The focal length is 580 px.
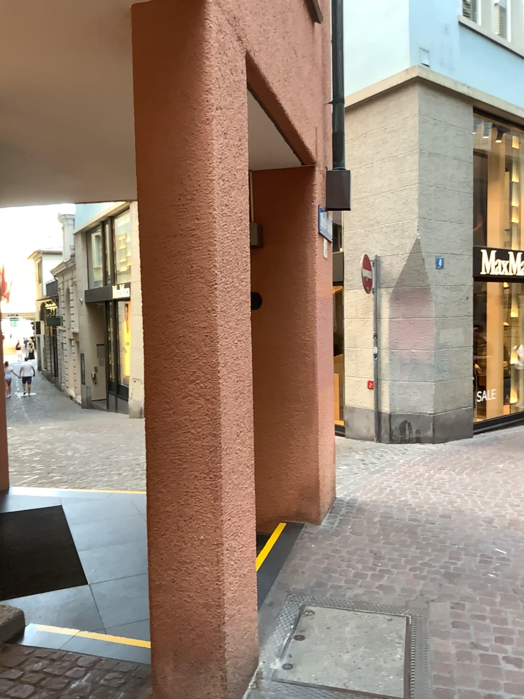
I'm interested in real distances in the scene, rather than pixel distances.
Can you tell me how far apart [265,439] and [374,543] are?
3.69ft

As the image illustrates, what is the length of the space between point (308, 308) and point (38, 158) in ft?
7.12

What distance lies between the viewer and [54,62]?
2480 mm

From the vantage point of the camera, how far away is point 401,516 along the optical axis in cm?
472

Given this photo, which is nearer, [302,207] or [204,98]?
[204,98]

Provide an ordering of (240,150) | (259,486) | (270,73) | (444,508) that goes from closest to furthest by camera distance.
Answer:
(240,150) < (270,73) < (259,486) < (444,508)

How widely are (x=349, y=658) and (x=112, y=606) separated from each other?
1517 millimetres

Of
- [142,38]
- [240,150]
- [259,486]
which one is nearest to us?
[142,38]

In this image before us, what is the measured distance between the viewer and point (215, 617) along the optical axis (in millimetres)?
2121

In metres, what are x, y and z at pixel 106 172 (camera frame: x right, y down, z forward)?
(-1.15, -1.27, 4.36)

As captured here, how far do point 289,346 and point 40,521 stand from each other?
2458 millimetres

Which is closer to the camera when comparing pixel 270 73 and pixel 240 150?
pixel 240 150

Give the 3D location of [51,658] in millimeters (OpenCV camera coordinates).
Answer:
(-940, 1421, 2619)

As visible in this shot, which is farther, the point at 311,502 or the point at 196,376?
the point at 311,502

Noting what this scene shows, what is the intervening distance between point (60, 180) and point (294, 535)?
322 cm

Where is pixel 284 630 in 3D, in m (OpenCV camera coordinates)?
(0.11, 1.42, 2.87)

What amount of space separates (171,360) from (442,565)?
8.46 ft

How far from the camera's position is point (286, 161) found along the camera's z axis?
4105mm

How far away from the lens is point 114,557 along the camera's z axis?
4125 mm

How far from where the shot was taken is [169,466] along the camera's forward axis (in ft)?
6.88

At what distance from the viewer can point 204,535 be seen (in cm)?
213

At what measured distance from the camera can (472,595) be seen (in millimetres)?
3283

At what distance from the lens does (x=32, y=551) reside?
4.21 m
